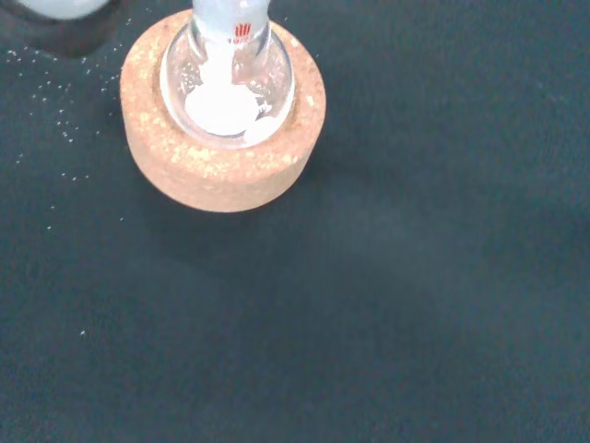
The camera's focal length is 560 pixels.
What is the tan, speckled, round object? A cork ring stand
Checking: how far is the white powder at 222,105 from my camera right now? About 20.5 cm.
Compute the depth of the point at 223,125 in camera coordinates. About 20.7 cm.
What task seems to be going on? Chemistry lab work, likely transferring a white powder
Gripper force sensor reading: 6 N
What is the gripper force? 6 N
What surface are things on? A dark, nearly black surface
